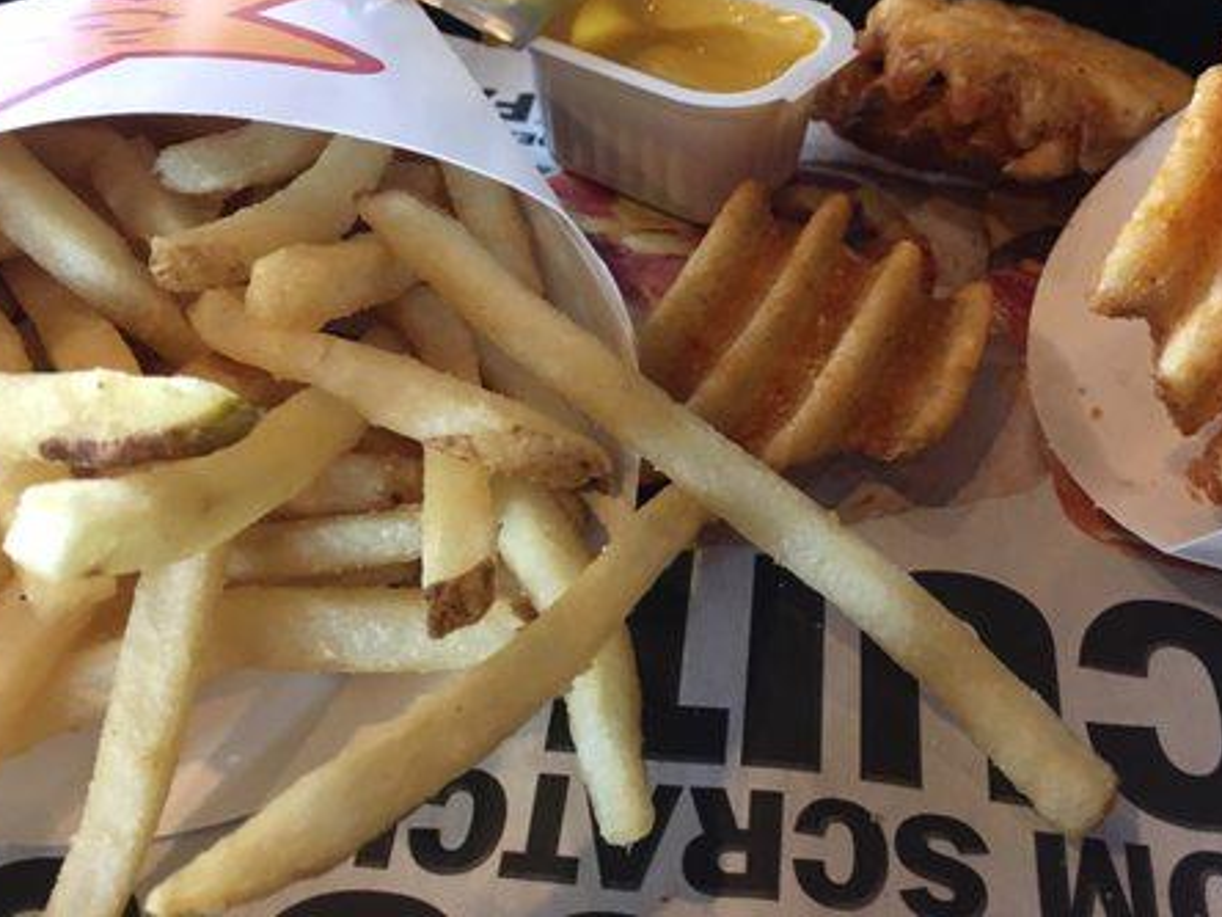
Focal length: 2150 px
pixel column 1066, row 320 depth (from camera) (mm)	363
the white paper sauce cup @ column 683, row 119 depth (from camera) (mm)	375
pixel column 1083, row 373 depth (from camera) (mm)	356
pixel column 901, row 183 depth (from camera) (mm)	408
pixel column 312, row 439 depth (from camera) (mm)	281
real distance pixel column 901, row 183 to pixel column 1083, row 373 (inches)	2.7
